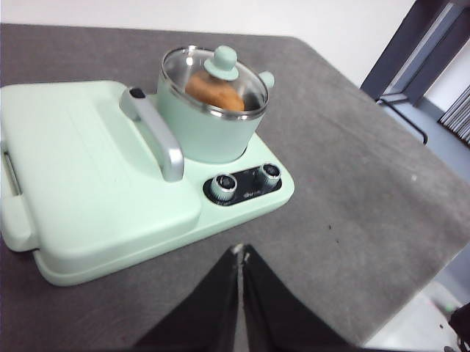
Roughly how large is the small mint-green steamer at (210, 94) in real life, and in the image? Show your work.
Physical span ≈ 15.7 cm
Edge pixels: (191, 158), (226, 46)
Apparent span = √((226 − 191)² + (158 − 46)²) = 117 px
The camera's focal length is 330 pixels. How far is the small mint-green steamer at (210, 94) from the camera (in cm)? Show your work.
Distance = focal length × physical span / apparent span = 330 × 15.7 / 117 = 44.3 cm
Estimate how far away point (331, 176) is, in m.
0.66
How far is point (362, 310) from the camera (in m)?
0.47
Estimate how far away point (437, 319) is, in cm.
51.9
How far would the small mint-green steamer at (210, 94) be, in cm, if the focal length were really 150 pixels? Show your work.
Distance = focal length × physical span / apparent span = 150 × 15.7 / 117 = 20.1 cm
